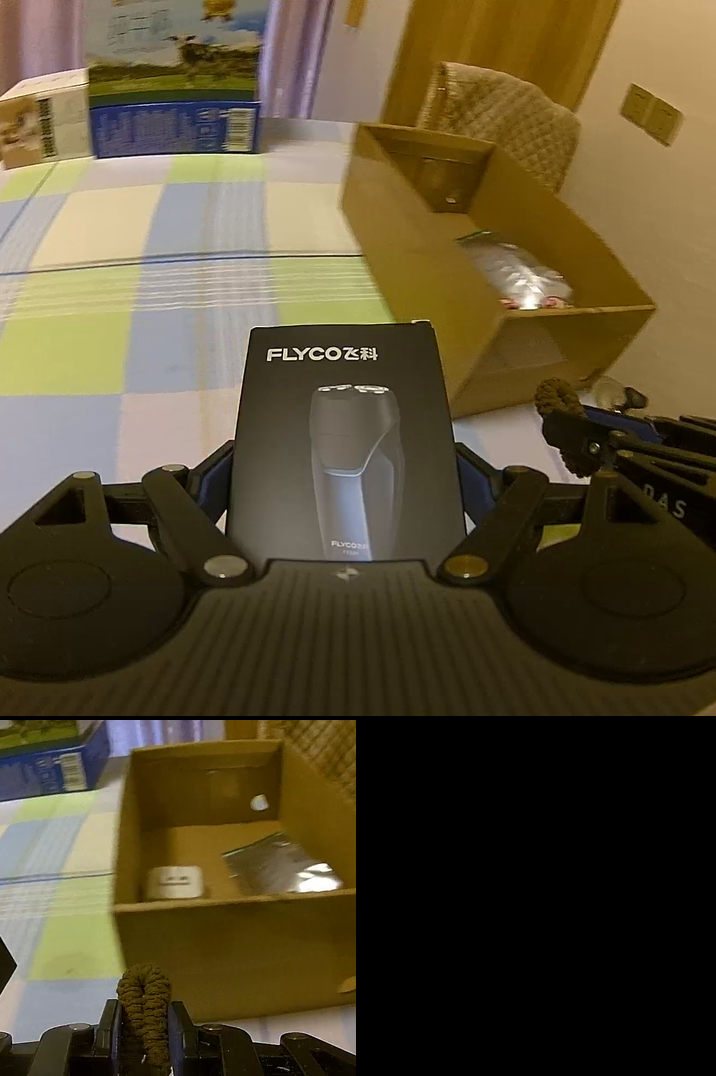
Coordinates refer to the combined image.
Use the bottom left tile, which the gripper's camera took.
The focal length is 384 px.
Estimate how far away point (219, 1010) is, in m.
0.284
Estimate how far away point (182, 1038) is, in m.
0.097
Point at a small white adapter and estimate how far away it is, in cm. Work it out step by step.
Pixel: (177, 883)
Endpoints: (146, 884), (203, 881)
Size in the image = sqrt((203 - 146)^2 + (884 - 881)^2) = 57 px
Physical size ≈ 5.9 cm
Depth = focal length * physical size / size in the image = 384 * 5.9 / 57 = 39.7 cm
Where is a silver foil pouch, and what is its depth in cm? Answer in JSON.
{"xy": [285, 867], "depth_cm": 35.3}
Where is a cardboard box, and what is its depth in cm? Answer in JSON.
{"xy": [252, 944], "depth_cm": 23.6}
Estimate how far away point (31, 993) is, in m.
0.345
